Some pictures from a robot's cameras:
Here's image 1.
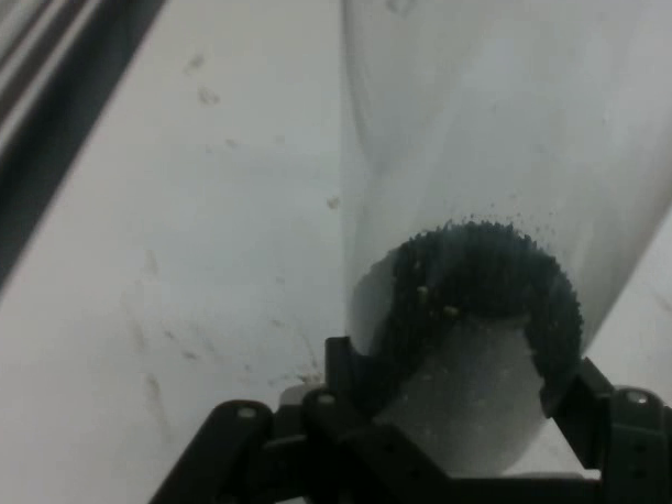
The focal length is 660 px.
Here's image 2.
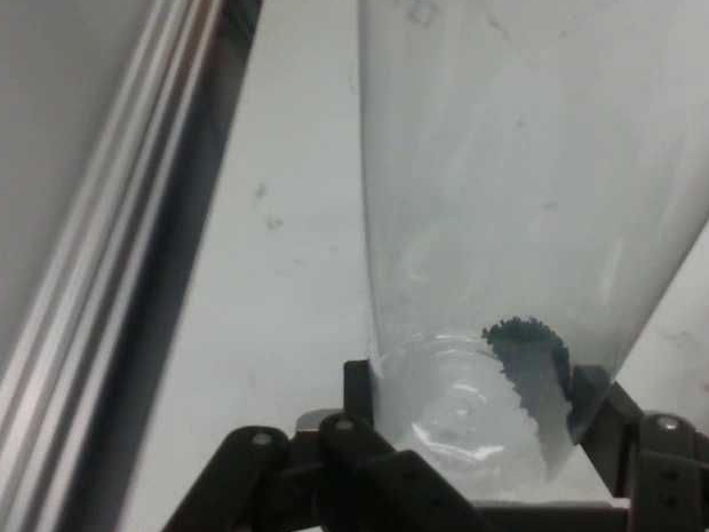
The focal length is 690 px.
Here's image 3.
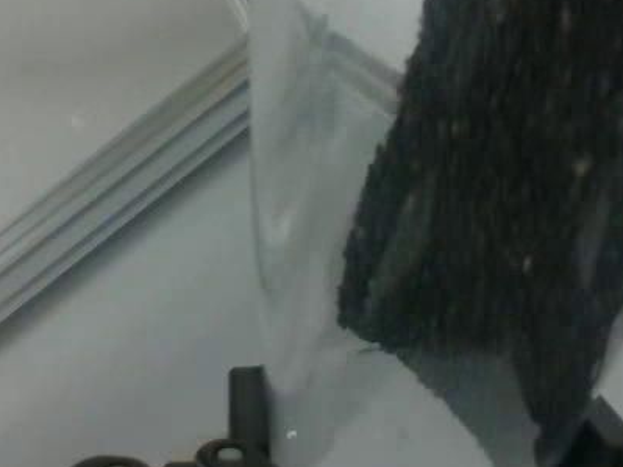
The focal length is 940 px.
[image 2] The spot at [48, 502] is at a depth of 47.0 cm.
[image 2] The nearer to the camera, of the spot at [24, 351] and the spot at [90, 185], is the spot at [24, 351].
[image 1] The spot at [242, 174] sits 35.8 cm from the camera.
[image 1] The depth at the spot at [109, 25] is 65.4 cm.
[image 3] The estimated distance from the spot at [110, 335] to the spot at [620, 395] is 47.9 cm.
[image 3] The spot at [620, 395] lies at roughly 66.5 cm from the camera.
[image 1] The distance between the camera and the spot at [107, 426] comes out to 27.2 cm.
